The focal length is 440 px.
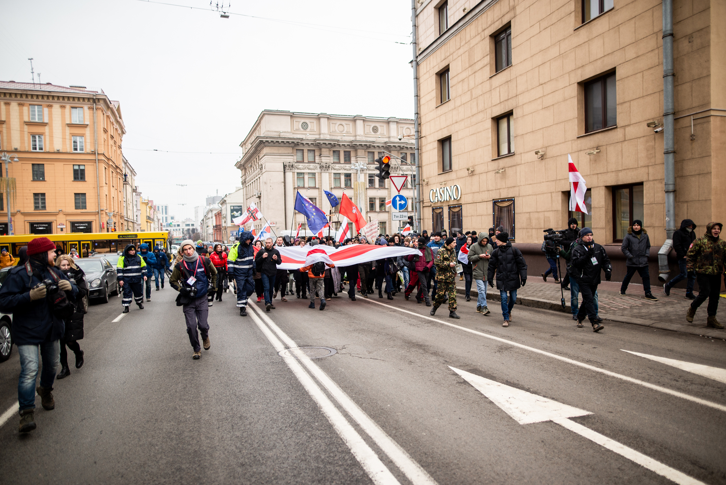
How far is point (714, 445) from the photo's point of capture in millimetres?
3643

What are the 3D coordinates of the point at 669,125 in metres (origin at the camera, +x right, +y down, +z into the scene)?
(7.93, -3.02, 11.48)

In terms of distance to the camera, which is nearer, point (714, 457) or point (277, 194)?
point (714, 457)

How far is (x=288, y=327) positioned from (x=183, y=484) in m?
5.89

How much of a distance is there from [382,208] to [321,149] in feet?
40.3

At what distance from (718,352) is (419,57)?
2069cm

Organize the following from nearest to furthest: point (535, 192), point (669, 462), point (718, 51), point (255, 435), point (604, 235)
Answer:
point (669, 462) → point (255, 435) → point (718, 51) → point (604, 235) → point (535, 192)

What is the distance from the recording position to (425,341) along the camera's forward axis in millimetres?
7570

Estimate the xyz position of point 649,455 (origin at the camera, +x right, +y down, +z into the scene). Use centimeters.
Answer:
(225, 167, 347)

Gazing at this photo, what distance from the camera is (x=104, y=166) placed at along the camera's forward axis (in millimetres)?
54531

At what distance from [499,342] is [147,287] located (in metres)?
12.0

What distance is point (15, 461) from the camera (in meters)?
3.74

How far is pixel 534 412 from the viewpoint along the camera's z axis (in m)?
4.36

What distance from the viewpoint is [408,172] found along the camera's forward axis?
222 feet

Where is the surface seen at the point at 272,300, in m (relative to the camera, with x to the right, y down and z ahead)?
(-2.83, 1.82, 13.91)

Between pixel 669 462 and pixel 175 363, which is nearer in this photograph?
pixel 669 462

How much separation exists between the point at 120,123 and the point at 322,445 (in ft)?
254

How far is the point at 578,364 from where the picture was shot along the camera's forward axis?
19.4 feet

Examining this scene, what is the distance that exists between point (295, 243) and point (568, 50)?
1198 centimetres

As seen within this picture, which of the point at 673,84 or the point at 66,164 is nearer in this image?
the point at 673,84

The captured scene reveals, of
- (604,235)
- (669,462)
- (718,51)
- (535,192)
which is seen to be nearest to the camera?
(669,462)

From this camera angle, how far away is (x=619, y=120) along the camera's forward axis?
13.2 m

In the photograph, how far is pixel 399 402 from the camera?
4.71 metres
